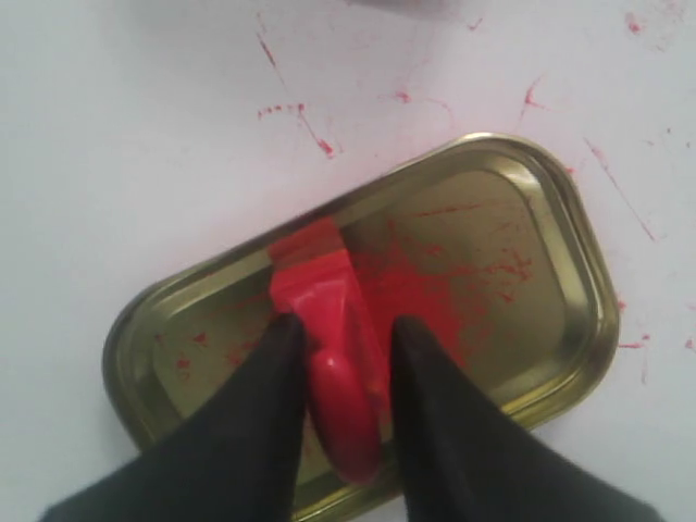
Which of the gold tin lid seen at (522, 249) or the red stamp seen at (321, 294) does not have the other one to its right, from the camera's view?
the gold tin lid
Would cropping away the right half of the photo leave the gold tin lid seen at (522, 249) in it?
no
